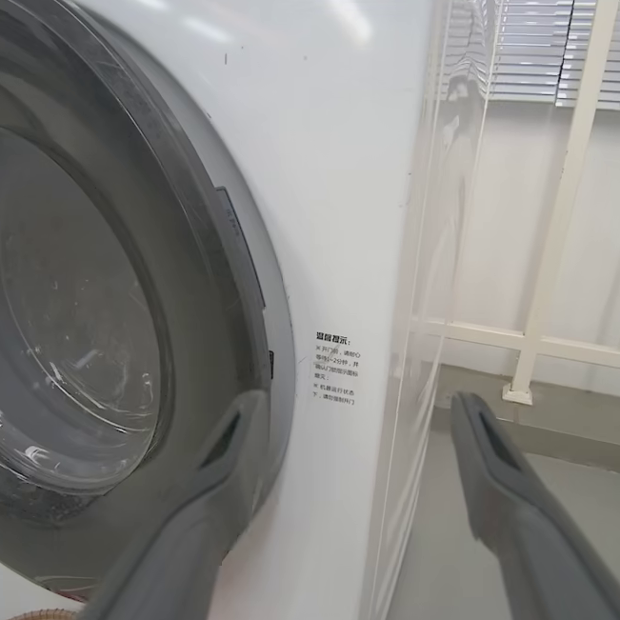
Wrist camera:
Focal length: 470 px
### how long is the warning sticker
0.047 m

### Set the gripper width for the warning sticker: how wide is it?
0.032 m

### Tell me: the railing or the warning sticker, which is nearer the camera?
the warning sticker

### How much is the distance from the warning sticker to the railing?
0.833 m

